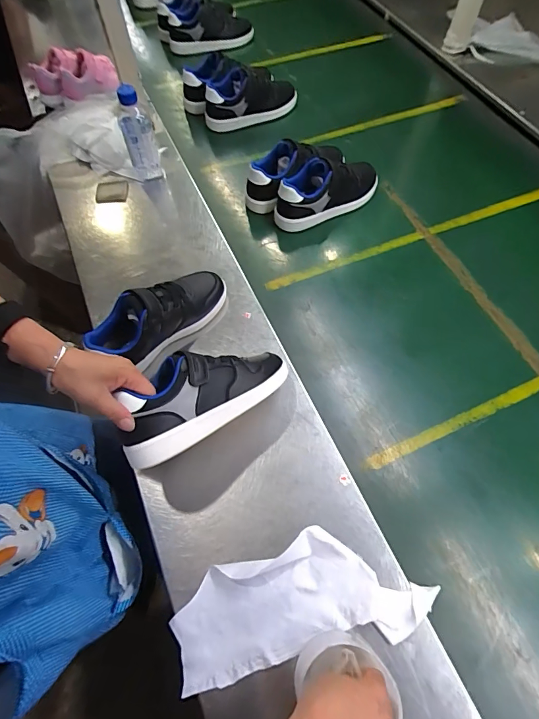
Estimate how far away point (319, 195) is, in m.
0.710
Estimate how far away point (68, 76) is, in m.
0.786
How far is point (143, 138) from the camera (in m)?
0.696
